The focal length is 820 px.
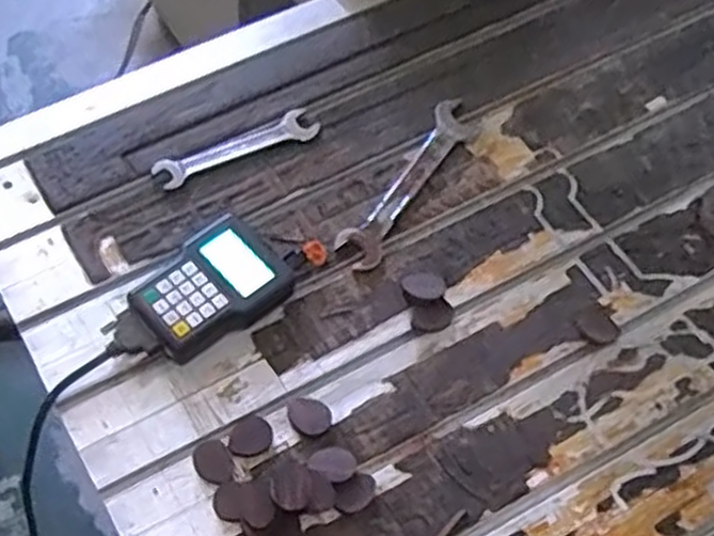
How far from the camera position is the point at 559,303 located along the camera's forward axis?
2.909 ft

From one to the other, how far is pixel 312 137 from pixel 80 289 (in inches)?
12.41

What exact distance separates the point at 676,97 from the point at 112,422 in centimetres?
75.5

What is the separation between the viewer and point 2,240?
0.856 metres

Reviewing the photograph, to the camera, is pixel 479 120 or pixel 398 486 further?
pixel 479 120

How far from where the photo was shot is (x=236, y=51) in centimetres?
102.5

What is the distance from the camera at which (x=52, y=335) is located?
2.648ft

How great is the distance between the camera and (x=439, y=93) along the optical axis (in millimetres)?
1021

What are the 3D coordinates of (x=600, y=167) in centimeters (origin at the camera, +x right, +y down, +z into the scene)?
(26.8, -10.6, 98.9)

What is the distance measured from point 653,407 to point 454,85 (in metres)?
0.438

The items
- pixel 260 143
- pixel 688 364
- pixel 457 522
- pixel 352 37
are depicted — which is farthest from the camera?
pixel 352 37

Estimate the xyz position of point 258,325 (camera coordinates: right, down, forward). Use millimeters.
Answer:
(-101, 59, 832)

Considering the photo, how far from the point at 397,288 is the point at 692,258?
1.048ft

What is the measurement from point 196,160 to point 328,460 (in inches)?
14.85

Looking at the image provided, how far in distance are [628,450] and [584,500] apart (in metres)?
0.071

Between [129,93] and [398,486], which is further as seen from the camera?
[129,93]

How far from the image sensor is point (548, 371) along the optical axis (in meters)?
0.842

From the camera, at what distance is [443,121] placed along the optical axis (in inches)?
39.10

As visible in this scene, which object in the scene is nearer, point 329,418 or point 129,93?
point 329,418

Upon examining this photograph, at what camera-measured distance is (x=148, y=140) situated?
935 millimetres

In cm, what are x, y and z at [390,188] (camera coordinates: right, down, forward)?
(3.3, -8.3, 93.6)

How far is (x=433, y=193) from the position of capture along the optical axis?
0.941 metres

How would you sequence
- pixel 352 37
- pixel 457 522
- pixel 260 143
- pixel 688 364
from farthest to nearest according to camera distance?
1. pixel 352 37
2. pixel 260 143
3. pixel 688 364
4. pixel 457 522
